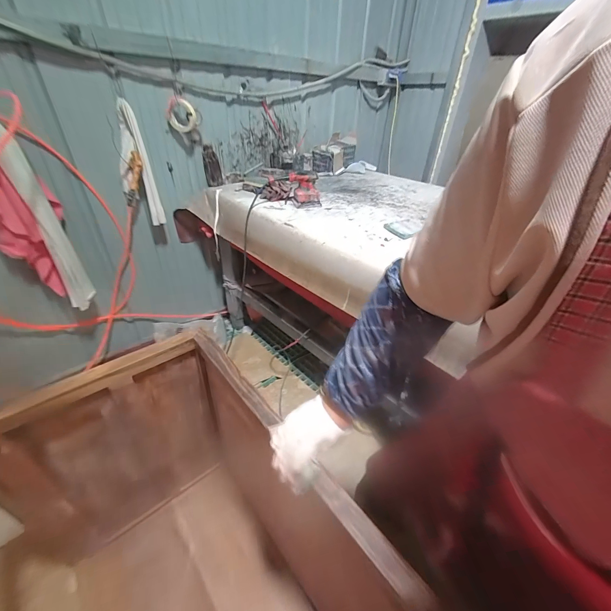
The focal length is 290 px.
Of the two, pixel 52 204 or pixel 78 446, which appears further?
pixel 52 204

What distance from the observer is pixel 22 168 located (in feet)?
2.782

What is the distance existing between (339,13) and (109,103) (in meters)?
1.281

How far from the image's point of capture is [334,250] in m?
0.901

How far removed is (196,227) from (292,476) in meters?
1.181

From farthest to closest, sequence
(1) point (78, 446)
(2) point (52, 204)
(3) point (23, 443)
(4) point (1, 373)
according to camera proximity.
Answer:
(4) point (1, 373) > (2) point (52, 204) > (1) point (78, 446) > (3) point (23, 443)

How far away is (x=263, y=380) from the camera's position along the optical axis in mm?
1398

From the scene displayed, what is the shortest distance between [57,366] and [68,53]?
1.107 meters

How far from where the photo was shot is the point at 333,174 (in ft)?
5.323

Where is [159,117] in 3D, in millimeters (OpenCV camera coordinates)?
(-532, -686, 1066)

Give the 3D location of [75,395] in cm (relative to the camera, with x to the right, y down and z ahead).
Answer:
(-45.7, 17.9, 57.9)

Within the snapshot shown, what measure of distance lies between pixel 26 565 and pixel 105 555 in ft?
0.727

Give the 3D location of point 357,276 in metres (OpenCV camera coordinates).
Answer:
(0.152, -0.085, 0.849)

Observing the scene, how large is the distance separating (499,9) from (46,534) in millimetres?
2689

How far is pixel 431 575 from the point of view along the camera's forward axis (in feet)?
1.772

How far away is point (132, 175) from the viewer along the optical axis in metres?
1.080

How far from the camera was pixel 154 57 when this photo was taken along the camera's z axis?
3.194 feet

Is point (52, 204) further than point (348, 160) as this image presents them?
No

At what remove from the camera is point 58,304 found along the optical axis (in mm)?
1138

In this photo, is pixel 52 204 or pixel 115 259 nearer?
pixel 52 204

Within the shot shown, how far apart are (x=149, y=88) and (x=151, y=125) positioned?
0.364 ft

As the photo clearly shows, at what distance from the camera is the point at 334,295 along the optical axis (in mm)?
889

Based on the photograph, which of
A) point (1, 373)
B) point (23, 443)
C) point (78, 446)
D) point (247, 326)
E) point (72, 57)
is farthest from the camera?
point (247, 326)
